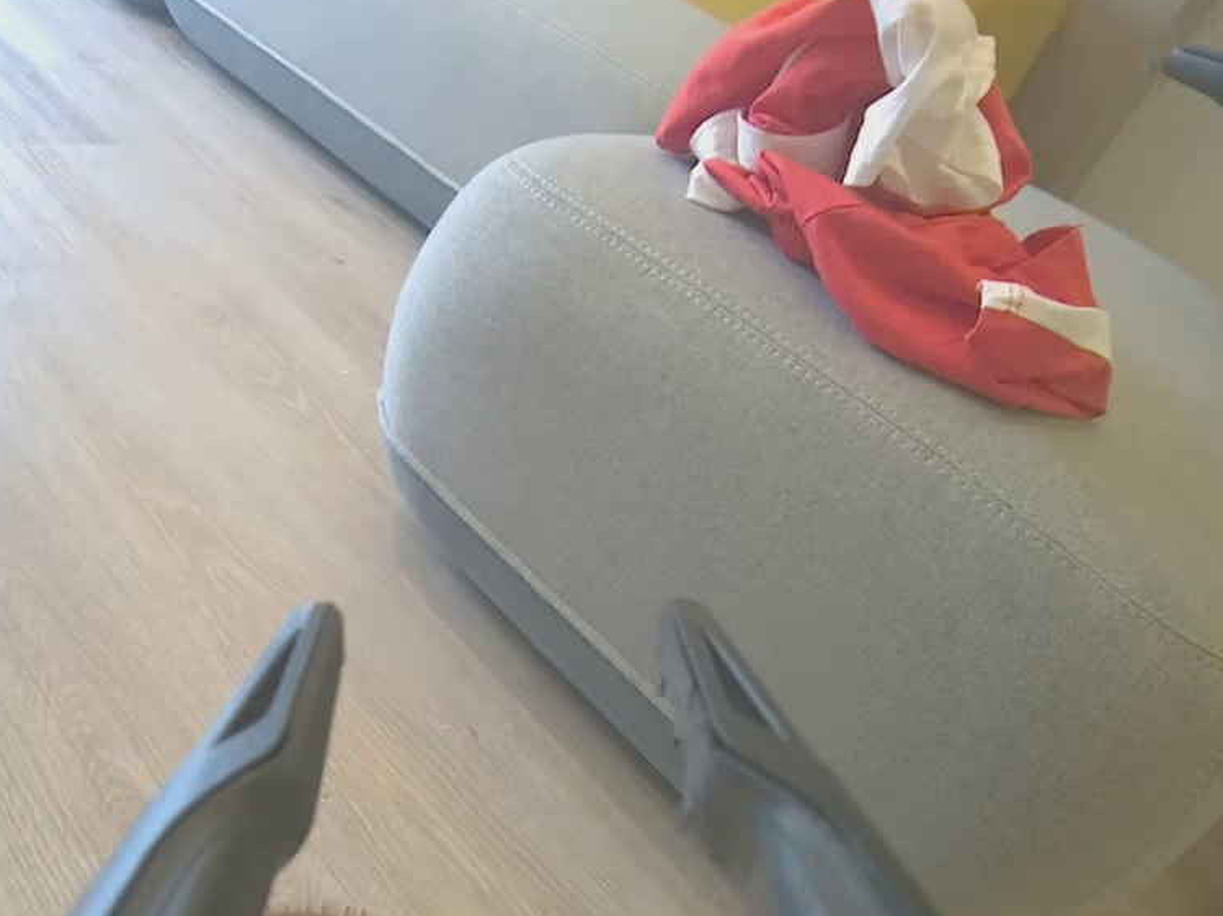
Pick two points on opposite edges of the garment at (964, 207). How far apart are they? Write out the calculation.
True size ≈ 24.9 cm
Opposite edges: (737, 28), (1108, 321)
Size in the image = sqrt((1108 - 737)^2 + (321 - 28)^2) = 473 px
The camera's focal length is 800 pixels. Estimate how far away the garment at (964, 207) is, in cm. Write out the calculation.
Distance = focal length * true size / size in the image = 800 * 24.9 / 473 = 42.1 cm
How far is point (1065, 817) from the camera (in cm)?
38.1
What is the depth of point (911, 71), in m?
0.373
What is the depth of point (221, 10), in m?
1.239
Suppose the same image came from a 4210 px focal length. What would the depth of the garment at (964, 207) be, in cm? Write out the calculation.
Distance = focal length * true size / size in the image = 4210 * 24.9 / 473 = 221.6 cm
